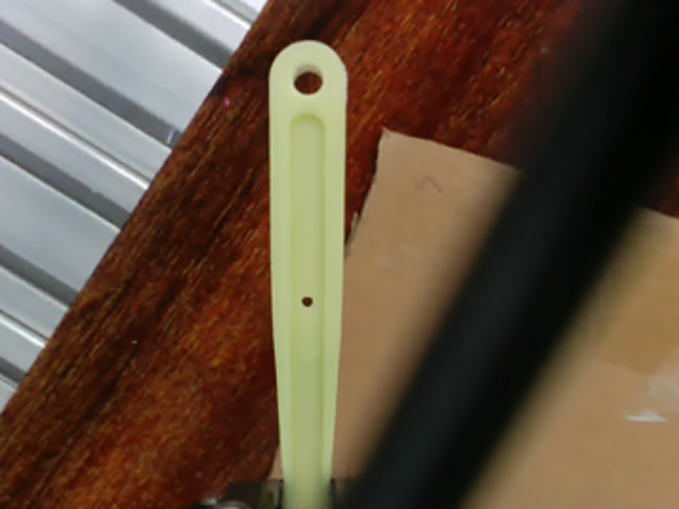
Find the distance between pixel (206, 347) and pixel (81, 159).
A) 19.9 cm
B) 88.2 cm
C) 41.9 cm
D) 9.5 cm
D)
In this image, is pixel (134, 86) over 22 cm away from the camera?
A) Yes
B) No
A)
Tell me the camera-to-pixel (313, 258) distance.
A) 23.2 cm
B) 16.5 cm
B)
